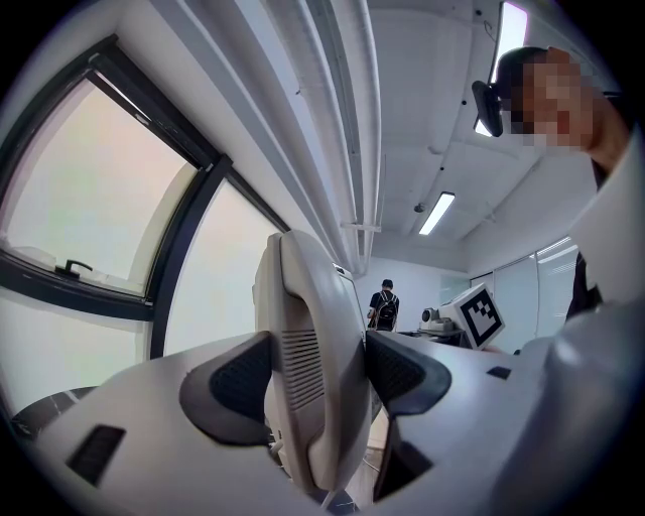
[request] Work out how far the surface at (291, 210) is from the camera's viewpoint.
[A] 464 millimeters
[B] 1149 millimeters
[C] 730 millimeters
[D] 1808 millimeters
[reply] B
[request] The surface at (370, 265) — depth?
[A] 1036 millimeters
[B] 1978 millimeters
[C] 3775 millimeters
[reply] C
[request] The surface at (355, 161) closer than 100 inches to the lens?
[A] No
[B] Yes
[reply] B
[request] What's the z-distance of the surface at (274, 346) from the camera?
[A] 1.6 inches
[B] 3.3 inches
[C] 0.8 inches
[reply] B
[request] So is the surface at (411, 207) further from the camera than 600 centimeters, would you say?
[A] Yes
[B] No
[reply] B
